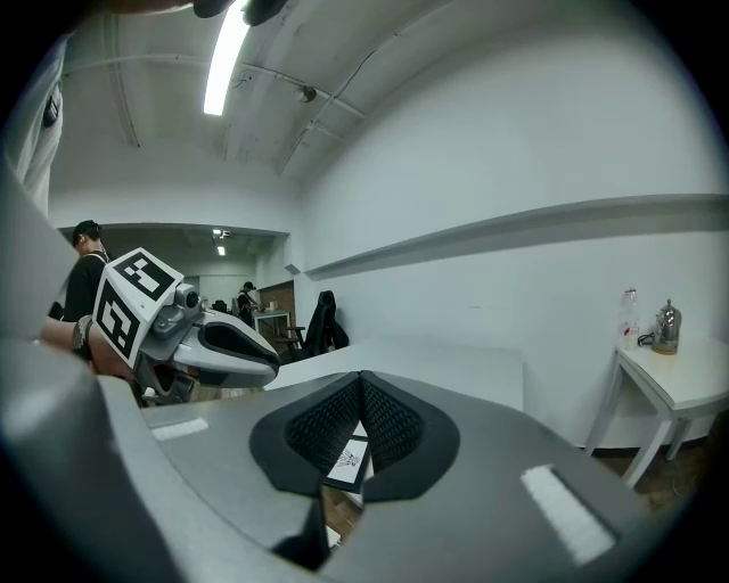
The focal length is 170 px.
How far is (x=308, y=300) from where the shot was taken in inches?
106.34

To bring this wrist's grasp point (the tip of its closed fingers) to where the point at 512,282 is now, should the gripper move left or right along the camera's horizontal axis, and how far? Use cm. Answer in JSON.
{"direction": "right", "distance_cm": 82.8}

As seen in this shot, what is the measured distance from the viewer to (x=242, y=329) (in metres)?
0.19

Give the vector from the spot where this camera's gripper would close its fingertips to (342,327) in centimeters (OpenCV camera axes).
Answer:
(-24.8, 41.8, 191.8)

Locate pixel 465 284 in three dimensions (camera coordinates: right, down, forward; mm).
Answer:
(639, -27, 982)

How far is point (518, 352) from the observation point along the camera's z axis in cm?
68.3

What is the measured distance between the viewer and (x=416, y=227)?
1114mm

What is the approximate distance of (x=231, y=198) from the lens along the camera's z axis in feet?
6.73

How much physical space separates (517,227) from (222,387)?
4.077 feet

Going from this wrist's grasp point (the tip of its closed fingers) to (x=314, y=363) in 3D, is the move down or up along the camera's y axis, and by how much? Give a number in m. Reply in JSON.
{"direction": "down", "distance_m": 0.367}

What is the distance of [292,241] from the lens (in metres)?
2.69

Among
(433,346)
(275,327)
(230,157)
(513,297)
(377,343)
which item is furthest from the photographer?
(275,327)

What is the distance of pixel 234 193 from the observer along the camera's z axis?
6.788 feet

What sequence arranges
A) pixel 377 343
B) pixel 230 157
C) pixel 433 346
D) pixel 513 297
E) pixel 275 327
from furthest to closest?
pixel 275 327 → pixel 230 157 → pixel 377 343 → pixel 433 346 → pixel 513 297

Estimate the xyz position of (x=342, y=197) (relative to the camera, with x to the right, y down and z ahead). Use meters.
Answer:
(-0.238, -1.026, 1.793)

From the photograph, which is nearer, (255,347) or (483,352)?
(255,347)

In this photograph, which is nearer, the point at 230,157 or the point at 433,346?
the point at 433,346

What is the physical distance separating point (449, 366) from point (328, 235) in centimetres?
185.1

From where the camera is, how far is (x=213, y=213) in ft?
6.19

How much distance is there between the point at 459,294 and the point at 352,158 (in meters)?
1.78

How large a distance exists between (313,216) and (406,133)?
5.446ft

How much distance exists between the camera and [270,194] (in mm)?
2458

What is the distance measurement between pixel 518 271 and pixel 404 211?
843mm

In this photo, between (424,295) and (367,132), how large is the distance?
5.829 ft

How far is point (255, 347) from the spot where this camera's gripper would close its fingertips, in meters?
0.14

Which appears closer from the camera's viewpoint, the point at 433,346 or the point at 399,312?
the point at 433,346

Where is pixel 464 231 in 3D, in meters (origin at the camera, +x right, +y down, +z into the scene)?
(0.638, -0.359, 0.965)
